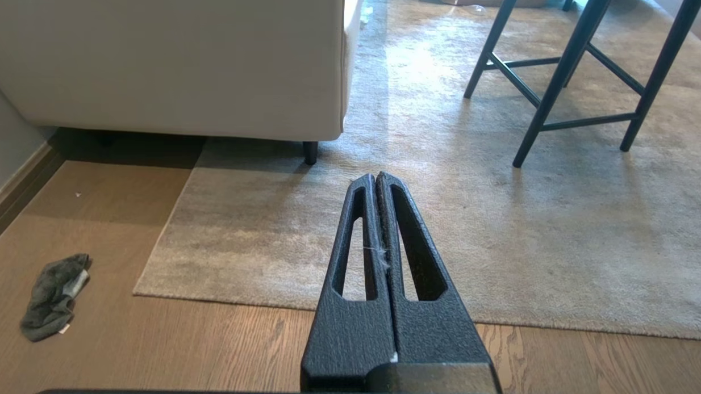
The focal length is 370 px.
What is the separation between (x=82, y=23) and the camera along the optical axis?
744 millimetres

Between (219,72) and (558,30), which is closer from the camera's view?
(219,72)

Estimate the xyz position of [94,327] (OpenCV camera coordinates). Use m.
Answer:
(-0.544, 0.277, 0.761)

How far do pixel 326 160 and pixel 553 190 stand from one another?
0.656 m

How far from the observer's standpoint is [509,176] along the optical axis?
1072mm

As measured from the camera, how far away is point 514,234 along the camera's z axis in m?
0.935

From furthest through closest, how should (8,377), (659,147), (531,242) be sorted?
(659,147), (531,242), (8,377)

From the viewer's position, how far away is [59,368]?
0.708m

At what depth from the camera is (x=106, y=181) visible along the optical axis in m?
1.032

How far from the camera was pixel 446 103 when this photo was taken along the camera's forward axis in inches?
51.46

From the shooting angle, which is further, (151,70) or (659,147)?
(659,147)

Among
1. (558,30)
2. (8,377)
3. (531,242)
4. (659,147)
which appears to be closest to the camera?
(8,377)

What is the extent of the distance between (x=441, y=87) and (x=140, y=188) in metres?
1.069

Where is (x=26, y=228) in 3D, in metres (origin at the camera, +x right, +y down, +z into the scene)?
(-0.829, 0.080, 0.919)

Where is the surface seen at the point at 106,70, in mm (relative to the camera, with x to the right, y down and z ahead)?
(-554, -288, 822)

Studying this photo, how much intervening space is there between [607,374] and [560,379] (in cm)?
10.2

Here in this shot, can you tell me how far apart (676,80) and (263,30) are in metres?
1.632

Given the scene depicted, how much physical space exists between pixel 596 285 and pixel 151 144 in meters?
1.286

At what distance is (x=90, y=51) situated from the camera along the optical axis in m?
0.791

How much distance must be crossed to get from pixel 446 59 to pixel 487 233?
874mm

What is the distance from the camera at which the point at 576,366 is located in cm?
73.3

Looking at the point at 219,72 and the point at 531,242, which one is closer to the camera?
the point at 219,72

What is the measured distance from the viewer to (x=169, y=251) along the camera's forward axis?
0.877 metres
